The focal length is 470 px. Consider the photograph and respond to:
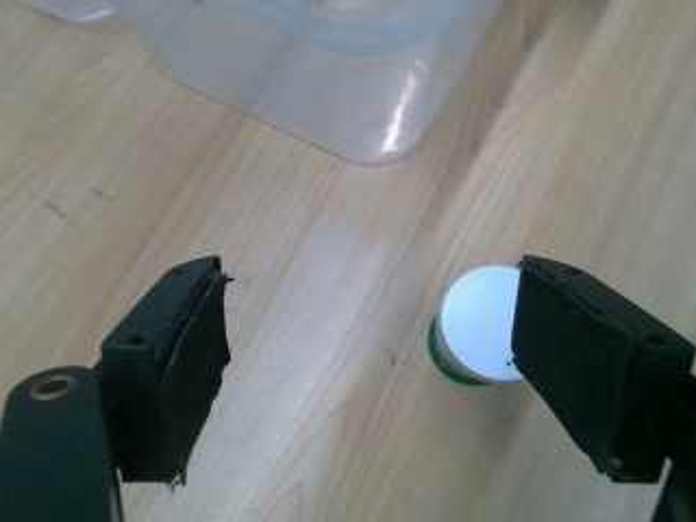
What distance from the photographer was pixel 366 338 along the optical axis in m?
0.22

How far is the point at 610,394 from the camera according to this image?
77 millimetres

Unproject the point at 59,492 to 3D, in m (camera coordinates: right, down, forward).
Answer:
(-0.030, 0.024, 0.047)

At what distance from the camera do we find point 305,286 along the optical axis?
228 mm

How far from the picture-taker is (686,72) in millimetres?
247

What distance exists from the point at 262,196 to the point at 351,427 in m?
0.12

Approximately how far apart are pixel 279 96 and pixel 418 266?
103 mm

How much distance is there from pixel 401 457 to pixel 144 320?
0.16m

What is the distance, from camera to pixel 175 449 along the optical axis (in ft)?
0.24

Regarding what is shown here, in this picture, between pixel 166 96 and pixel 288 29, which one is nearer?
pixel 288 29

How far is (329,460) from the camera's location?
0.671ft

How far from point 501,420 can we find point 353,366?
0.07 meters

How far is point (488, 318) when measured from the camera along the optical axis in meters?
0.17

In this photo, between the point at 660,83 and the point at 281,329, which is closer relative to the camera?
the point at 281,329

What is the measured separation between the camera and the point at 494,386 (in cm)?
20.9

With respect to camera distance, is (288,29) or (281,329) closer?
(288,29)

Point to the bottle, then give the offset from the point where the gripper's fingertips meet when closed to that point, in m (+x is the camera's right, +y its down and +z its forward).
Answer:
(477, 327), offset (0.041, 0.015, 0.051)

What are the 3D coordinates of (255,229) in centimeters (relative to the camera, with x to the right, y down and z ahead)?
(-4.7, -1.6, 23.9)
